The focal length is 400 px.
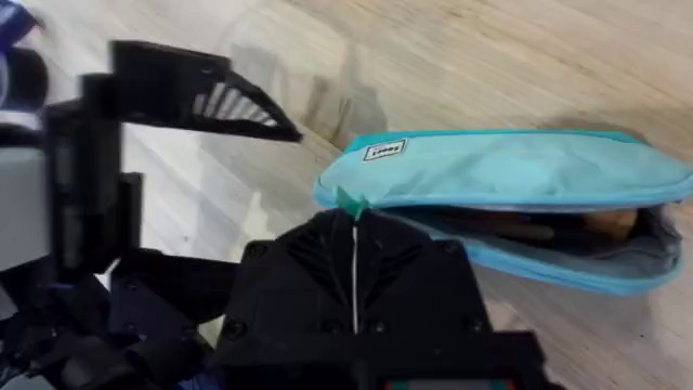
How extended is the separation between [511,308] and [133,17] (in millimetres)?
527

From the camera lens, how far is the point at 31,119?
60.3 centimetres

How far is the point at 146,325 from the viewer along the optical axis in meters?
0.246

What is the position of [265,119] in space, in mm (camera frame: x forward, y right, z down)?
(231, -50, -41)

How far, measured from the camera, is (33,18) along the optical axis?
56.6cm

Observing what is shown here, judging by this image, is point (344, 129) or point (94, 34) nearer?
point (344, 129)

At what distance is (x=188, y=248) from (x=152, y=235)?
6.6 centimetres

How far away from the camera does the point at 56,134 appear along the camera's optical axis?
189 mm

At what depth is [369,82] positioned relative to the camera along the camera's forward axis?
35.2cm

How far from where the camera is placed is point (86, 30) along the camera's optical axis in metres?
0.530

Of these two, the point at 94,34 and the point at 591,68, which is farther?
the point at 94,34

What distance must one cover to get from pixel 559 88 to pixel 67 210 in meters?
0.320

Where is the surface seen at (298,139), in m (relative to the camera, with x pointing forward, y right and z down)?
(0.244, -0.033, -0.031)

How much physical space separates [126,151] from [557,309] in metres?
0.515

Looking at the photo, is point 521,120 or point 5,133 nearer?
point 5,133

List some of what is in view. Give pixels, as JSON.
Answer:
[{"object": "bag", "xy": [509, 172]}, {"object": "tan pen", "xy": [606, 225]}]

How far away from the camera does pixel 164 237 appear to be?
49.3 centimetres

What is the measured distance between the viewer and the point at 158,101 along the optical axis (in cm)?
20.4
